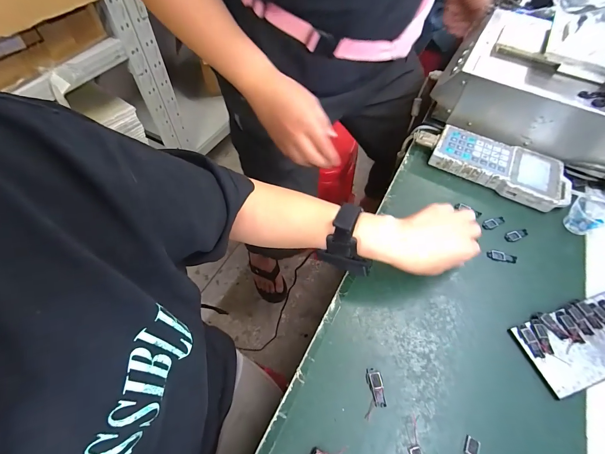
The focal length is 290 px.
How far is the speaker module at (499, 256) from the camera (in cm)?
42.8
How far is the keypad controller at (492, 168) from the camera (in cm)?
51.1
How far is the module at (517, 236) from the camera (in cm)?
44.8
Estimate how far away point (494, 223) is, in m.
0.457
